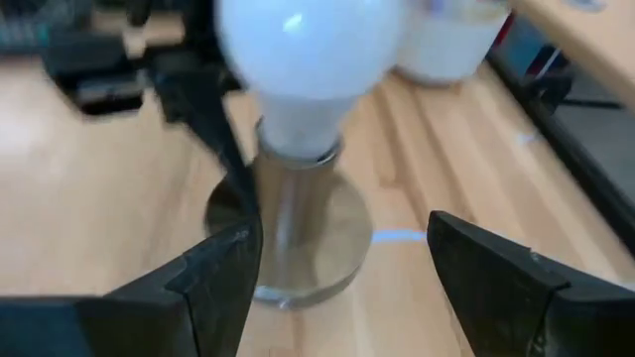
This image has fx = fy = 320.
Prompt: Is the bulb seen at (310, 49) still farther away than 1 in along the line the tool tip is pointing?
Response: no

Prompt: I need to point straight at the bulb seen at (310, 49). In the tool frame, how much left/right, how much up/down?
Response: Shift 0.5 in left and 2.3 in up.

